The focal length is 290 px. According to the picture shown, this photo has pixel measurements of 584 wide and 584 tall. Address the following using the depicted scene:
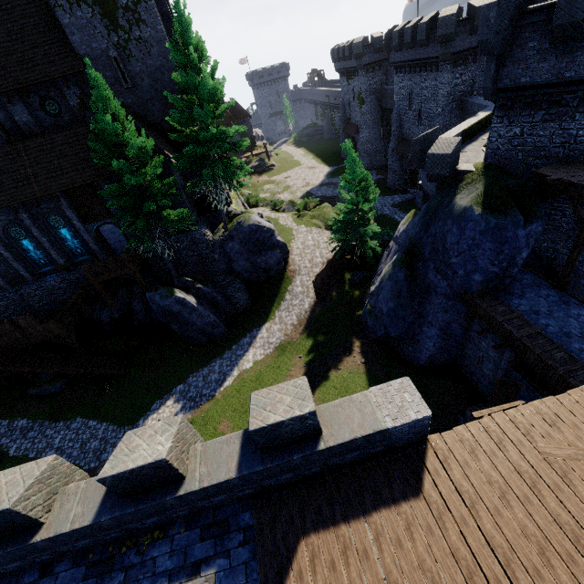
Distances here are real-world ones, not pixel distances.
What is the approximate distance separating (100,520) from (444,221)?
1863 centimetres

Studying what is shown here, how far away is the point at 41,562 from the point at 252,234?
1998cm

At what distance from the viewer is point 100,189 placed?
20.9 m

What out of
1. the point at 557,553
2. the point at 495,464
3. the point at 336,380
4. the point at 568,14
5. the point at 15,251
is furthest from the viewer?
the point at 15,251

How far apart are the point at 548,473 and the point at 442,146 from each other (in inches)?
654

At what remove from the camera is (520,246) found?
13.8 m

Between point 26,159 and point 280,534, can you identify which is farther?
point 26,159

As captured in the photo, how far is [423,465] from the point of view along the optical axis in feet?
20.5

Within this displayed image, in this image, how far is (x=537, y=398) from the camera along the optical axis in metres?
12.6

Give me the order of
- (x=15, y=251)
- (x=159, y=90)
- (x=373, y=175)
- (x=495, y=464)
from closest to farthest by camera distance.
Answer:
(x=495, y=464), (x=159, y=90), (x=15, y=251), (x=373, y=175)

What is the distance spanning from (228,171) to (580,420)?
64.7 feet

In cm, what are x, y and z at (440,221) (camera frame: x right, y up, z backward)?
(864, 412, -1702)

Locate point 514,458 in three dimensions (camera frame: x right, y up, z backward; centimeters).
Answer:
(456, -342, -600)

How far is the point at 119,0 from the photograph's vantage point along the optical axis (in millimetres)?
18297

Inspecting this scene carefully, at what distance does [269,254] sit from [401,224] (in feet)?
35.5

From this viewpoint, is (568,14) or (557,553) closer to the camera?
(557,553)

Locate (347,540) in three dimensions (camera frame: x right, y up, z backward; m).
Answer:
(1.05, -4.74, -5.56)

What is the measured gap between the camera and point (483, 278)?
49.0ft

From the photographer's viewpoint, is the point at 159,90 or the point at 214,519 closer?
the point at 214,519

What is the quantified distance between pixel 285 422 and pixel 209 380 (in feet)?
59.9

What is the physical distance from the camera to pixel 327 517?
232 inches

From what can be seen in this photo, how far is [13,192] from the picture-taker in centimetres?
2031

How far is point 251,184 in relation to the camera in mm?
54250
